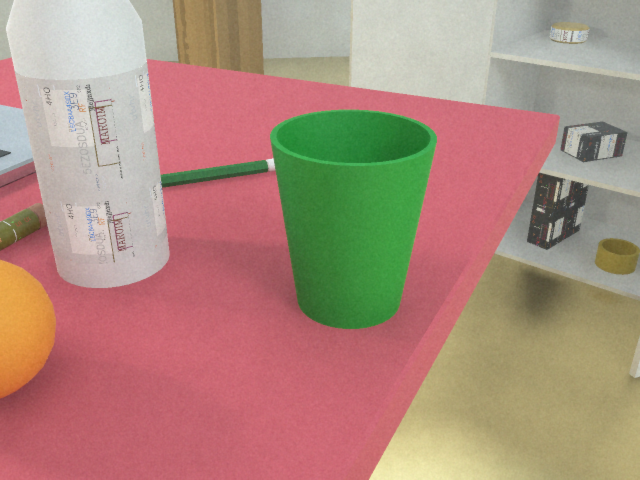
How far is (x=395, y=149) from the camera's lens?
1.110 feet

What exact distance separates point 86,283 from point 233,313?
8.5cm

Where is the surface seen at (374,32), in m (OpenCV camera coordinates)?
(0.113, -0.430, 1.388)

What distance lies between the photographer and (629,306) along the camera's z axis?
146.4 cm

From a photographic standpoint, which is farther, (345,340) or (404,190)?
(345,340)

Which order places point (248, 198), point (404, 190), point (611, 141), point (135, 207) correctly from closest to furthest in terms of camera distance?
point (404, 190), point (135, 207), point (248, 198), point (611, 141)

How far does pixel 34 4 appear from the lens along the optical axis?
0.30m

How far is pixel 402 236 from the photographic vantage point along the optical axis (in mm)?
307

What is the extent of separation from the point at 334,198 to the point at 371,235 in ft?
0.08

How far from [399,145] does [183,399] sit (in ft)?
0.52

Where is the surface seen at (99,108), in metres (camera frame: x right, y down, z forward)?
(-0.104, -0.062, 0.317)

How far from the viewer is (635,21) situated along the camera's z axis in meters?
1.57

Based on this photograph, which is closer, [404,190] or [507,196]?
[404,190]

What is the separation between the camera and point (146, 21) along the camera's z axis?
3.32 metres

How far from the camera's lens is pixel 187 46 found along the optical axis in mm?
2248

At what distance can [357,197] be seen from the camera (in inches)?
11.20

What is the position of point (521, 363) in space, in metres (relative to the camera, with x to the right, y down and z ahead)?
(0.388, 0.238, 1.291)

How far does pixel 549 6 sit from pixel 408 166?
1.59 metres

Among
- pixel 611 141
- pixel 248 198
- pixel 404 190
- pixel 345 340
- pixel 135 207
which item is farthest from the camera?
pixel 611 141

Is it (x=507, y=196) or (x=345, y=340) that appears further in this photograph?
(x=507, y=196)

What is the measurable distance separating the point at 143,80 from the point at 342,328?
0.16 meters

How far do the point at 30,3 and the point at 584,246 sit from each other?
159.7 centimetres

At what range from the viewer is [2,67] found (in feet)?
2.56
